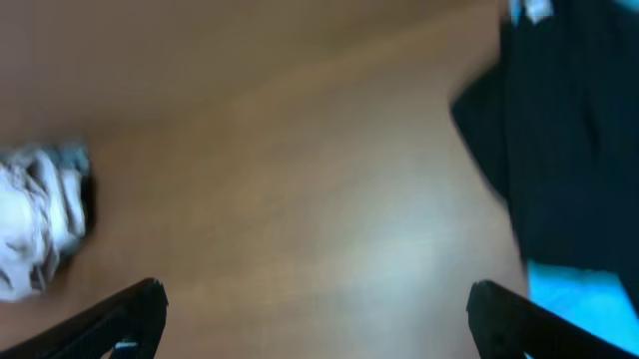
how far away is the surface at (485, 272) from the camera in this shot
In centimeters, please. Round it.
43cm.

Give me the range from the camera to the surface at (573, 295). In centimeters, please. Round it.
39cm.

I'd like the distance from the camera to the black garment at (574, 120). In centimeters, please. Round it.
41cm.

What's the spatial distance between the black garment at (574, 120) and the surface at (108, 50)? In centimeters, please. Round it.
71cm.

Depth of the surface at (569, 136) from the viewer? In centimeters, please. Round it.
41cm.

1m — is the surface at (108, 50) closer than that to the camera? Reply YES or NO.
YES.

